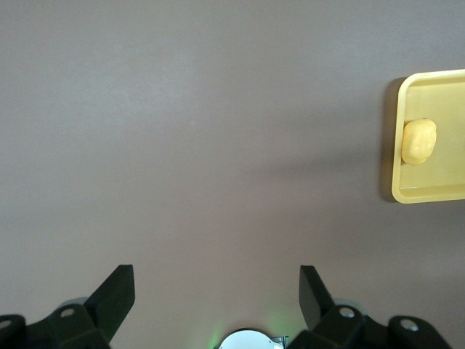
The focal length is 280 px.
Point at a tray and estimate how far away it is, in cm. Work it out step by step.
Location: (433, 96)
Endpoints: (428, 73), (428, 201)
Apparent span = 201 - 73 = 128 px
Physical span ≈ 26.3 cm
Distance = focal length × physical span / apparent span = 280 × 26.3 / 128 = 57.5 cm
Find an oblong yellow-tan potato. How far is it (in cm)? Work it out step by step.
Location: (420, 134)
Endpoints: (419, 120), (419, 164)
Apparent span = 164 - 120 = 44 px
Physical span ≈ 8.8 cm
Distance = focal length × physical span / apparent span = 280 × 8.8 / 44 = 56.0 cm
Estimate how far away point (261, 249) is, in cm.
64.9
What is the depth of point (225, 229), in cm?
63.8
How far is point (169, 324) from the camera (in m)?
0.71
